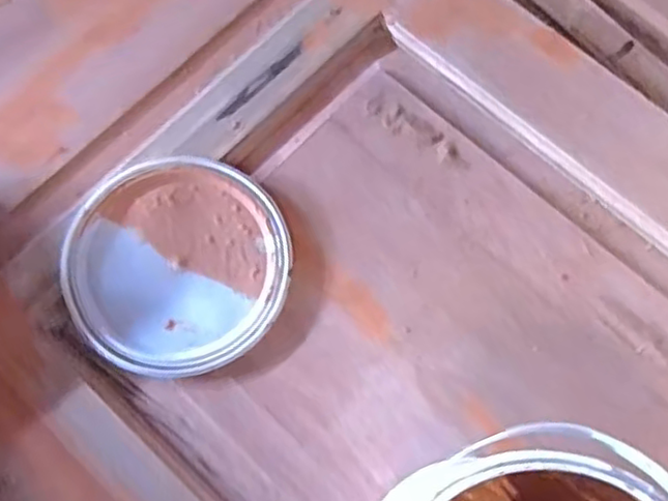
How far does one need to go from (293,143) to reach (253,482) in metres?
0.281

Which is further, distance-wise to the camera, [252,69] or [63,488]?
[252,69]

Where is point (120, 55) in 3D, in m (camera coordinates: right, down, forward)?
(-0.193, -0.177, 0.622)

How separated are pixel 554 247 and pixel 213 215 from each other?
28.0 cm

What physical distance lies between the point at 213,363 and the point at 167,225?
12.2 cm

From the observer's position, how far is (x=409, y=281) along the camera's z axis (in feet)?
1.783

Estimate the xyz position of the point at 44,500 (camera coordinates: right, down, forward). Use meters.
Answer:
(-0.208, 0.179, 0.492)

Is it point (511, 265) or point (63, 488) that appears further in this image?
point (511, 265)

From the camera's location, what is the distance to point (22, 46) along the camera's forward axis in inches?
24.67

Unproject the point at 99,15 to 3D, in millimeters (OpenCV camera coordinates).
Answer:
(-216, -217, 634)

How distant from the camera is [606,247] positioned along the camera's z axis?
58.2cm

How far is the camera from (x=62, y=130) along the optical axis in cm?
59.7

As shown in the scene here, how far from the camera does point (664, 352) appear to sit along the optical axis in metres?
0.538

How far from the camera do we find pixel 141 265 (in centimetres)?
55.7

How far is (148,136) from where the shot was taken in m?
0.599

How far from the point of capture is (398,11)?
0.636 metres

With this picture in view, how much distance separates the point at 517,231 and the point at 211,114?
0.914 feet

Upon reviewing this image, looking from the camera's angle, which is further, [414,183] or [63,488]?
[414,183]

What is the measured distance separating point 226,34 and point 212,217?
183 mm

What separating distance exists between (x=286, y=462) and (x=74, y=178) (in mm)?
298

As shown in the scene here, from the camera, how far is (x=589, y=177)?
58.8cm

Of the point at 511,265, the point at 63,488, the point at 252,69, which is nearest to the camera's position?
the point at 63,488

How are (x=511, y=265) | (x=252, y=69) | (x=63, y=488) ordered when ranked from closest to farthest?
(x=63, y=488) → (x=511, y=265) → (x=252, y=69)
